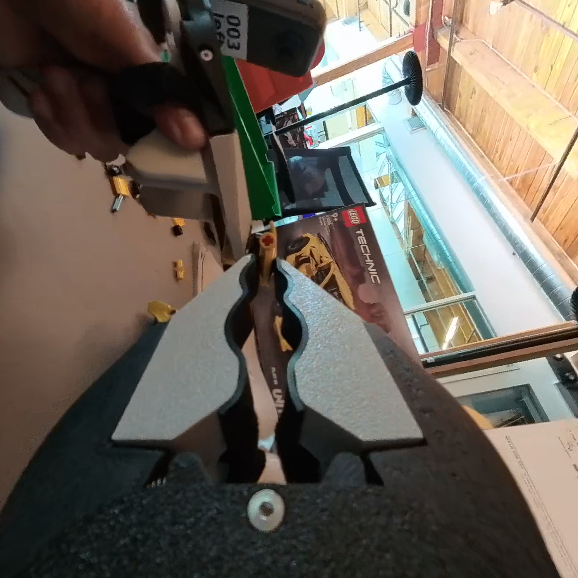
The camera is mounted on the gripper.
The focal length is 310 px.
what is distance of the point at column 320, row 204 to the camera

128.7 centimeters

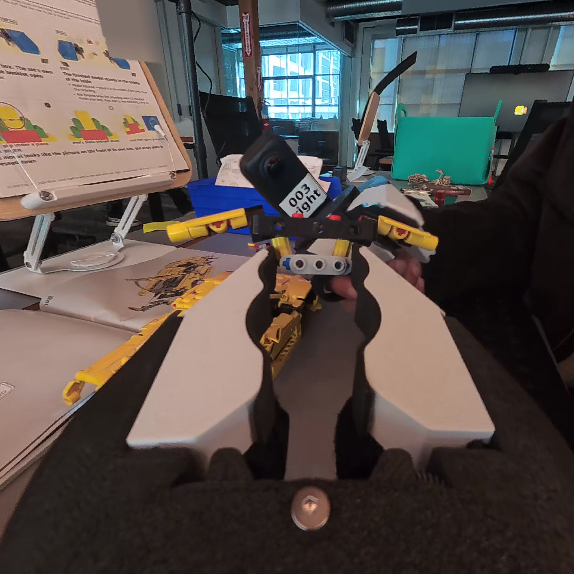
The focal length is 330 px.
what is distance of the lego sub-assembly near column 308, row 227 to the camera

13.3 centimeters

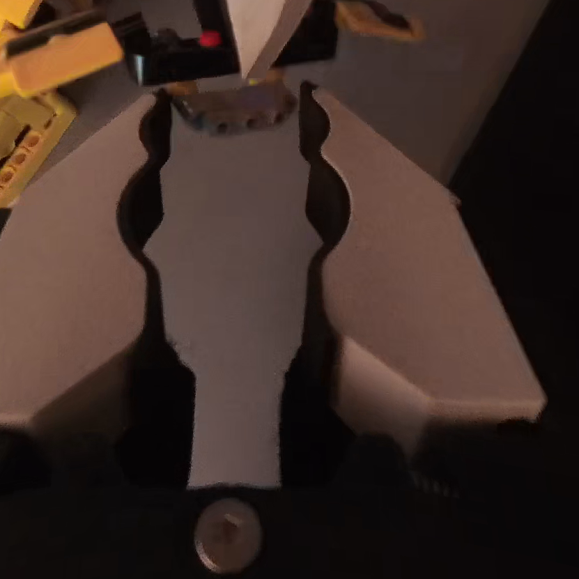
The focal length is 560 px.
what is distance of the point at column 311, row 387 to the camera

17.1 centimeters

